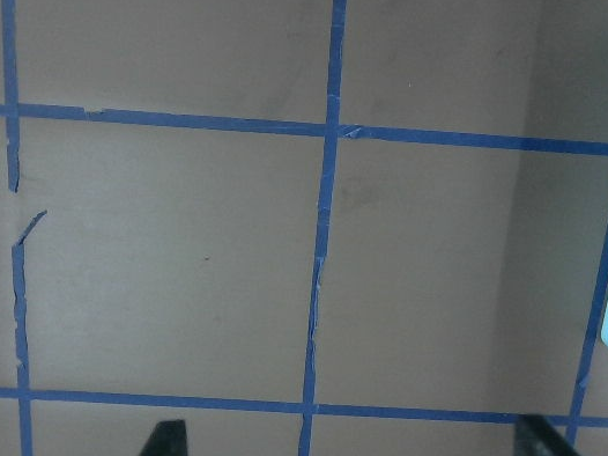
| measured depth of pixel <297, 262> | 44.4 centimetres |
| Distance (pixel <102, 411>, pixel <472, 303>) | 33.3 centimetres |
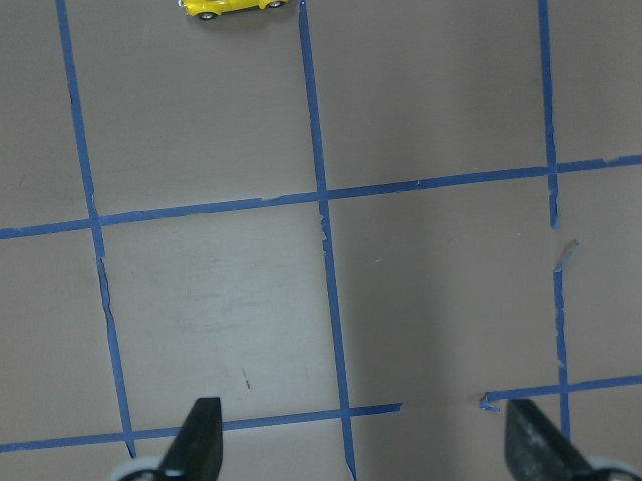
| measured depth of pixel <268, 137> | 47.9 centimetres |
| Distance (pixel <29, 178>, pixel <114, 306>) | 15.8 centimetres |
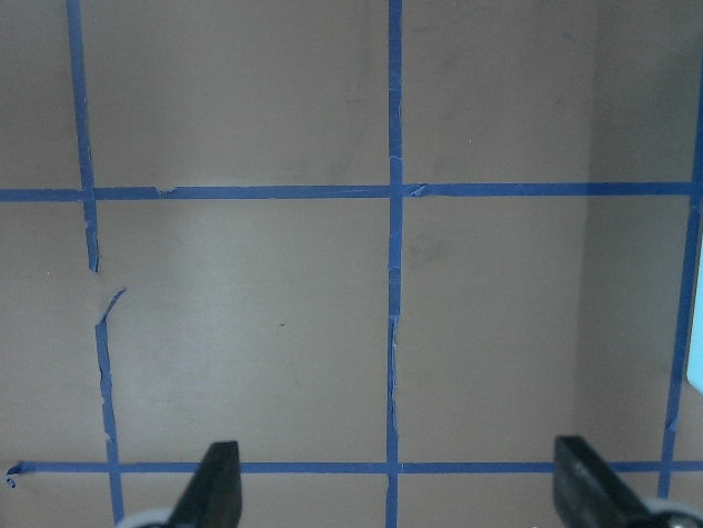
| measured depth of pixel <12, 127> | 40.7 centimetres |
| Distance (pixel <553, 71>, pixel <600, 394>) | 26.7 centimetres |
